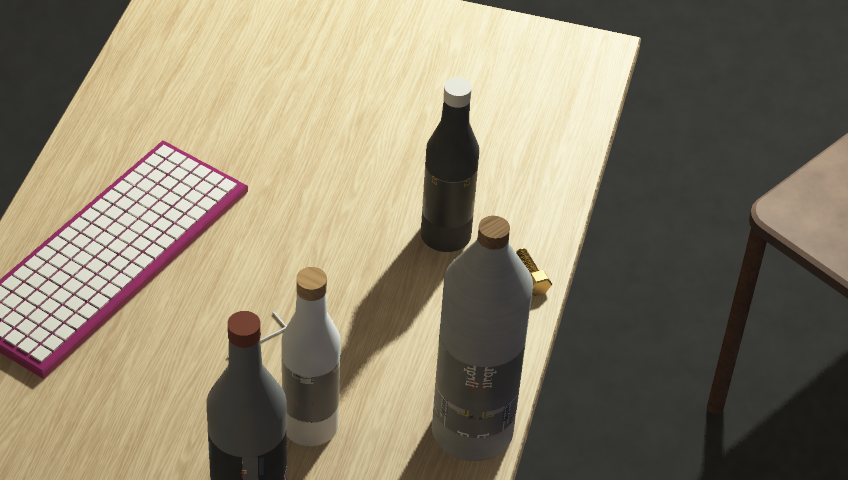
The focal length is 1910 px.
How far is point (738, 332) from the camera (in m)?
3.014
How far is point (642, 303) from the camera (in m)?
3.326
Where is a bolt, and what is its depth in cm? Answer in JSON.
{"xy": [538, 275], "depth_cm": 216.8}
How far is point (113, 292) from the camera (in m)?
2.130
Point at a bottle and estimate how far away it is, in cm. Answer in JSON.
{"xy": [311, 364], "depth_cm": 192.0}
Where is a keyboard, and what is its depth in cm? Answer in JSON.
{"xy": [108, 254], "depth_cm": 216.9}
